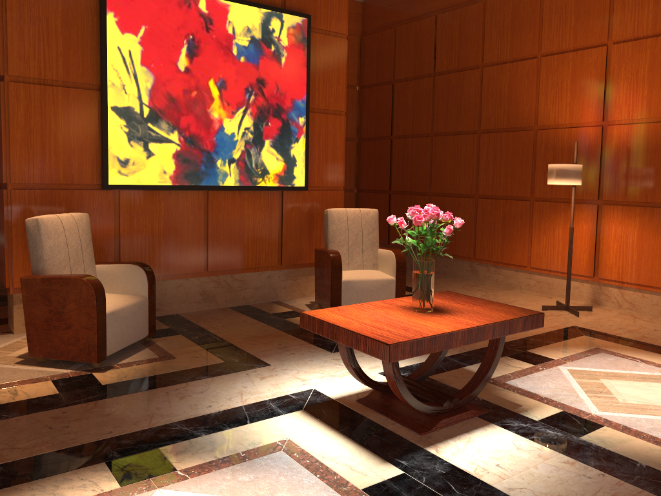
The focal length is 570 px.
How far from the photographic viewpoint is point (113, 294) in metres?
4.15

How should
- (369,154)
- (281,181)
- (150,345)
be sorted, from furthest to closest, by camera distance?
(369,154), (281,181), (150,345)

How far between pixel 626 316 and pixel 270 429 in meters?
4.09

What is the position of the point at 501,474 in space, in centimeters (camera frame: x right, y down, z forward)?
(74, 108, 247)

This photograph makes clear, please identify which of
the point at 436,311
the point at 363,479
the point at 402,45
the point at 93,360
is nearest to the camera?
the point at 363,479

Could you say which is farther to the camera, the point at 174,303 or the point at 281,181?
the point at 281,181

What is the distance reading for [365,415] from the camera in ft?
10.0

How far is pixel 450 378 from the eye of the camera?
366 cm

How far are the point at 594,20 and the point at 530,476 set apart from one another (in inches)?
197

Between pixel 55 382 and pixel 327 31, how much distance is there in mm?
4167

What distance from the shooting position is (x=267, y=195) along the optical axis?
5.62 m

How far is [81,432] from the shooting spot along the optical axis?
2.79m

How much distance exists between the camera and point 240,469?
8.10ft

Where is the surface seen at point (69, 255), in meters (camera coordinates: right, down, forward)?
(-1.82, 0.21, 4.00)

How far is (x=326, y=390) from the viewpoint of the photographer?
11.2ft

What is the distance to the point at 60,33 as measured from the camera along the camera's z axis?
4426 millimetres

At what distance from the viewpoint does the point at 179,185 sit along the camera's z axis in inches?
197

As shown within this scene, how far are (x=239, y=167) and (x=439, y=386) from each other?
2.83 metres

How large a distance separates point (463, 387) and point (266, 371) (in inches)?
49.3

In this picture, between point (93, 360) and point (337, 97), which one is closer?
point (93, 360)

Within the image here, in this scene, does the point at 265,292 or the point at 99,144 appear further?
the point at 265,292

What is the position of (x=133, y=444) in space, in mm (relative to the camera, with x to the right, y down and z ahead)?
(-922, 1026, 2673)

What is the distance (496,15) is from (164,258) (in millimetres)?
4780
